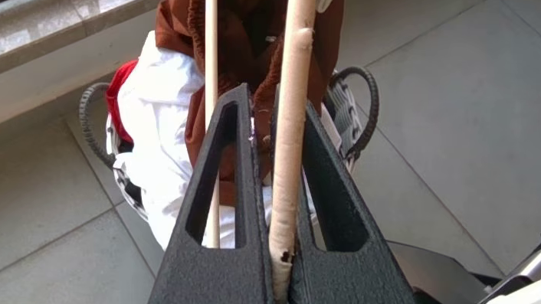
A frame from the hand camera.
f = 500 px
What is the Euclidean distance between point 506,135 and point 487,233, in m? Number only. 0.266
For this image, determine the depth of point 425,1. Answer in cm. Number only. 139.2
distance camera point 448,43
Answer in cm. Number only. 134.8
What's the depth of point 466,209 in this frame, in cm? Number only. 115.5
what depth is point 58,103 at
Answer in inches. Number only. 39.6
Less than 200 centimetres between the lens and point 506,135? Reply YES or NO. YES
